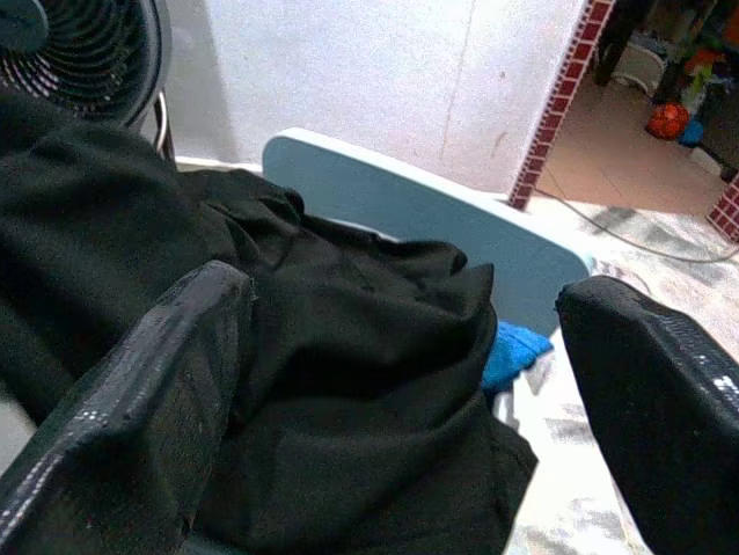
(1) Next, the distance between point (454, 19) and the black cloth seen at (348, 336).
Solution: 113.1 cm.
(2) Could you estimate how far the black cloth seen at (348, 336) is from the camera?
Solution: 27.5 cm.
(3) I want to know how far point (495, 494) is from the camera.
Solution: 26.8 cm.
